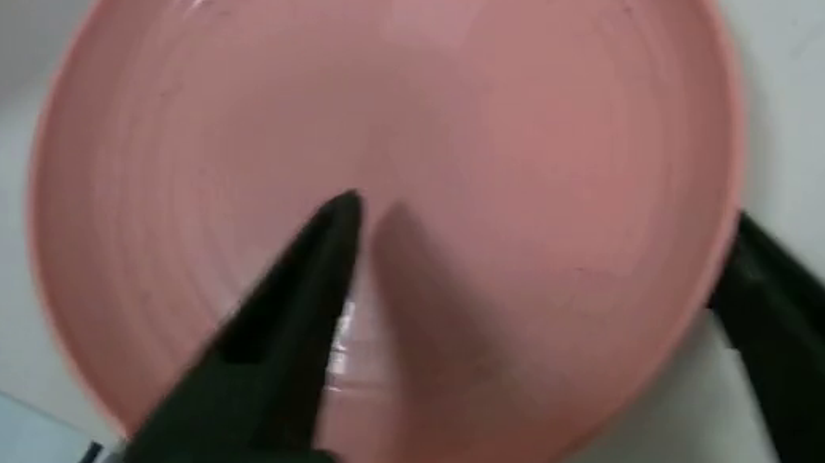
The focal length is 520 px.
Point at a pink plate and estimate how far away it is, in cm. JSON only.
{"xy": [416, 140], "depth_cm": 14.1}
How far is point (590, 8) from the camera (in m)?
0.135
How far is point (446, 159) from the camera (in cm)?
13.8
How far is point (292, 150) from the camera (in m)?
0.146
